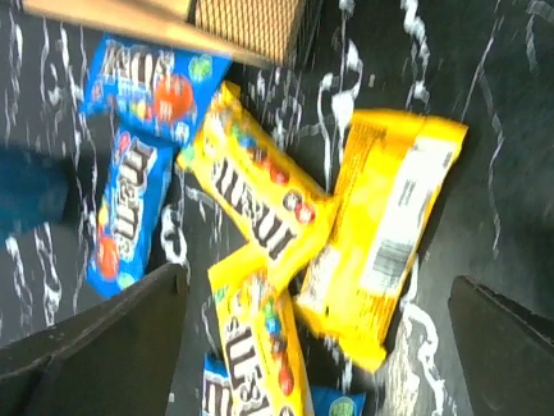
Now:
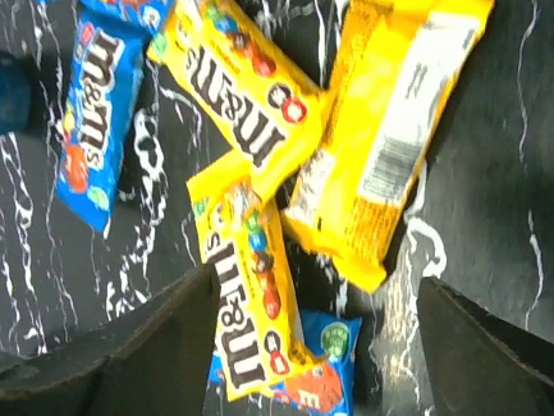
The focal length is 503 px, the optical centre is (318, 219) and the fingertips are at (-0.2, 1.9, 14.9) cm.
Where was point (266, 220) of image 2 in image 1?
[280, 306]
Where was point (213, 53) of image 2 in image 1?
[235, 164]
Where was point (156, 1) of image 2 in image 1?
[187, 119]
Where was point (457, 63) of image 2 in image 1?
[439, 178]
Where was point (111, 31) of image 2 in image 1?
[147, 141]
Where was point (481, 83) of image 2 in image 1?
[460, 194]
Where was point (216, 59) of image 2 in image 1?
[238, 170]
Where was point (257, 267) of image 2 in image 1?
[273, 348]
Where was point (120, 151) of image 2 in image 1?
[149, 243]
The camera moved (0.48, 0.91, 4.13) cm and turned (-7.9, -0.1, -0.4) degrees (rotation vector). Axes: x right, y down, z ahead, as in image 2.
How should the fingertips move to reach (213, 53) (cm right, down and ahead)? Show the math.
In image 1: (235, 164)
Lens distortion: small
Without the rotation = (235, 164) rotated by (7.9, 0.1, 0.4) degrees = (234, 92)
Shift in y = 92 − 53 = 39 px
Pixels from centre = 92 − 219 = -127 px
Depth = (focal length × move down − pixels from centre × move ahead) / shift = (503 × 0.91 − (-127) × 4.13) / 39 = (457.73 − (-524.51)) / 39 = 982.24 / 39 = 25.2 cm
Right of the camera = (x − centre x) × depth / focal length = (213 − 318) × 25.2 / 503 = -5.3 cm
Down from the camera = (y − centre y) × depth / focal length = (53 − 219) × 25.2 / 503 = -8.3 cm
From the fingertips = (right, down, depth) − fingertips = (-5.3, -8.3, 25.2) − (-0.2, 1.9, 14.9) = (-5.1, -10.2, 10.3) cm
Would the fingertips close on that exact spot? no
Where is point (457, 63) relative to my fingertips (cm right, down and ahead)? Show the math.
In image 1: (439, 178)
Lens distortion: small
Without the rotation = (439, 178) rotated by (7.9, 0.1, 0.4) degrees = (443, 108)
Shift in y = 108 − 63 = 45 px
Pixels from centre = 108 − 219 = -111 px
Depth = (focal length × move down − pixels from centre × move ahead) / shift = (503 × 0.91 − (-111) × 4.13) / 45 = (457.73 − (-458.43)) / 45 = 916.16 / 45 = 20.4 cm
Right of the camera = (x − centre x) × depth / focal length = (457 − 318) × 20.4 / 503 = 5.6 cm
Down from the camera = (y − centre y) × depth / focal length = (63 − 219) × 20.4 / 503 = -6.3 cm
From the fingertips = (right, down, depth) − fingertips = (5.6, -6.3, 20.4) − (-0.2, 1.9, 14.9) = (5.8, -8.2, 5.5) cm
Would the fingertips close on that exact spot? no
